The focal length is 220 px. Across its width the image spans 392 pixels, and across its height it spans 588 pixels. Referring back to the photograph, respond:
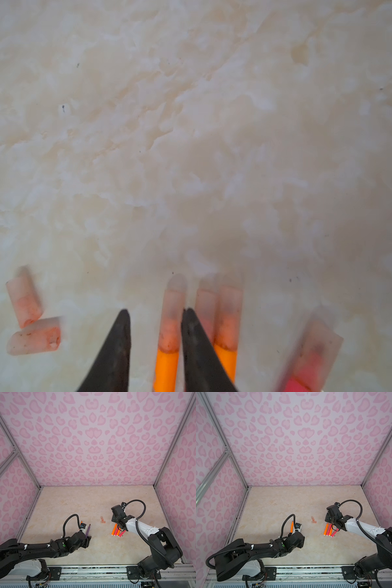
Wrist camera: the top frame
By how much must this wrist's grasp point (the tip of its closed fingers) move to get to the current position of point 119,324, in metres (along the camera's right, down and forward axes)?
(-0.009, -0.006, -0.014)

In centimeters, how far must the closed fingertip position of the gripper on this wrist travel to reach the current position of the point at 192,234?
8.8

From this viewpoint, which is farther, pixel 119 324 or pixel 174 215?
pixel 174 215

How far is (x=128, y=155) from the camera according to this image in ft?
0.62

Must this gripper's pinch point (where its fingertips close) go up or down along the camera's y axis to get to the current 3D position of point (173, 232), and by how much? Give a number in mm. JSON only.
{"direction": "up", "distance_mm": 23}

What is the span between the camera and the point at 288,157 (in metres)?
0.19

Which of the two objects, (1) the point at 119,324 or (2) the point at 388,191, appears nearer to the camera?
(1) the point at 119,324

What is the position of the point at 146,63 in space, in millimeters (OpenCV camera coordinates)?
(-50, -123, 212)

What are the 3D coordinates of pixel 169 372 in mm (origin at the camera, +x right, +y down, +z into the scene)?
(-19, 109, 143)

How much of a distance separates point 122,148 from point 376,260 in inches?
8.01

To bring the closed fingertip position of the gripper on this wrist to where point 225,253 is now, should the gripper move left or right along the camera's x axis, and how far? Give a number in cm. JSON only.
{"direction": "right", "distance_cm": 4.0}

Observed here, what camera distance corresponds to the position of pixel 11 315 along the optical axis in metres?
0.16

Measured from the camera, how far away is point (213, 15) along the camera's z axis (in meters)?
0.22

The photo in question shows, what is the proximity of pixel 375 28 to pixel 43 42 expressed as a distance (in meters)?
0.32

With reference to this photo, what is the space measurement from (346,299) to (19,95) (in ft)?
1.10

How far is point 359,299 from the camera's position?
0.17 m

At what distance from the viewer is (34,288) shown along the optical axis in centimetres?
16.4

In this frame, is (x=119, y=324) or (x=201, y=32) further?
(x=201, y=32)

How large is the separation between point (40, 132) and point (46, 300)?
14.9 cm

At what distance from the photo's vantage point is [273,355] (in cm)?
16.0

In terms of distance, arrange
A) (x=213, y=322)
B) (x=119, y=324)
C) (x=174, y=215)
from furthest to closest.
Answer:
1. (x=174, y=215)
2. (x=213, y=322)
3. (x=119, y=324)

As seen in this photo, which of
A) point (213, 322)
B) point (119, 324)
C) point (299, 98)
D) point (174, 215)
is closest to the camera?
point (119, 324)

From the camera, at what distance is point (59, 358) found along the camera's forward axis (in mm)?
154

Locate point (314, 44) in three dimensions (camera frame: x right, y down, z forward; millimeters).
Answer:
(98, -123, 213)

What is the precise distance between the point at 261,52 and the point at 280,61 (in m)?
0.02

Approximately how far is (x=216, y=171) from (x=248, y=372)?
0.443 ft

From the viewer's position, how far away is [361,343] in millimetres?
163
